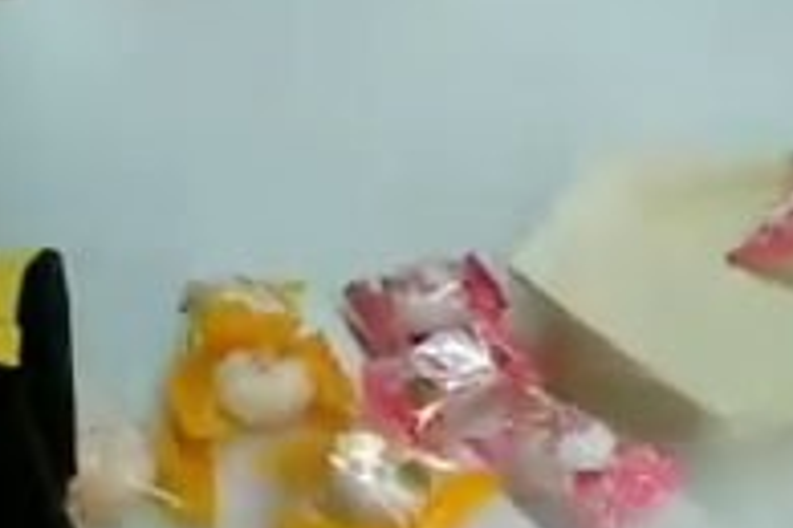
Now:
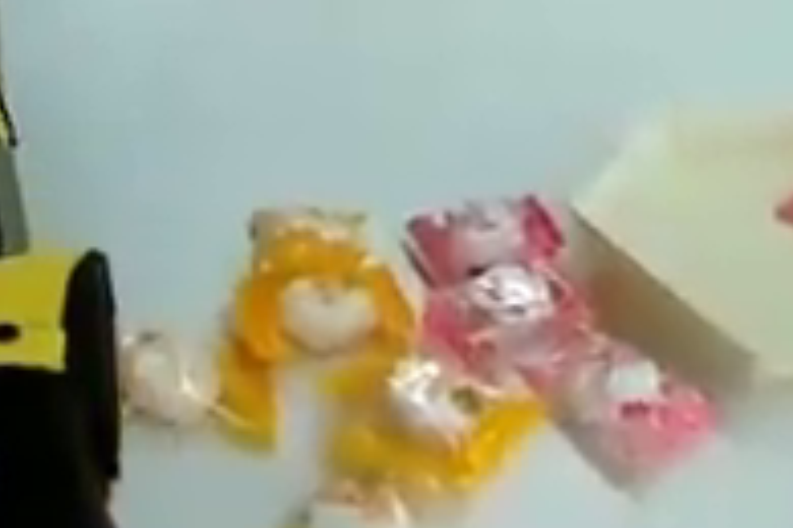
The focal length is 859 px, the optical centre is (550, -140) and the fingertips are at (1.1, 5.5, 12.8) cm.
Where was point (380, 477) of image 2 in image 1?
out of view
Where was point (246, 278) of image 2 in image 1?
[179, 353]
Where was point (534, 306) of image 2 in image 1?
[479, 373]
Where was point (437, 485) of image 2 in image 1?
out of view
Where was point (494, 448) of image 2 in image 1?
[444, 524]
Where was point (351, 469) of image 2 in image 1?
out of view
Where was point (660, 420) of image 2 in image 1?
[616, 485]
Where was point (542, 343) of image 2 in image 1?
[490, 411]
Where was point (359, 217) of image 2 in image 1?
[294, 285]
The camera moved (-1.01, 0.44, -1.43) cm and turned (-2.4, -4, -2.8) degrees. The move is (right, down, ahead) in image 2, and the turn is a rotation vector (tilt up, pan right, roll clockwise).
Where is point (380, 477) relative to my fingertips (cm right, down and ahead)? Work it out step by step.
Match in image 1: out of view, so can't triangulate
Depth ≈ 20.4 cm
Right of the camera ≈ -5.1 cm
Down from the camera ≈ 18.5 cm
From the fingertips = (right, down, depth) - fingertips = (-5.1, 18.5, 20.4) - (1.1, 5.5, 12.8) = (-6.2, 13.0, 7.6) cm
If I closed now, would that point be between the fingertips? no
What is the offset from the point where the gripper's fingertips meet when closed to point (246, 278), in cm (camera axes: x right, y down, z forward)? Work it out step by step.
Match in image 1: (179, 353)
Lens distortion: too large to triangulate
Depth ≈ 29.0 cm
Right of the camera ≈ -11.8 cm
Down from the camera ≈ 16.3 cm
From the fingertips = (right, down, depth) - fingertips = (-11.8, 16.3, 29.0) - (1.1, 5.5, 12.8) = (-12.9, 10.8, 16.2) cm
If I closed now, would that point be between the fingertips? no
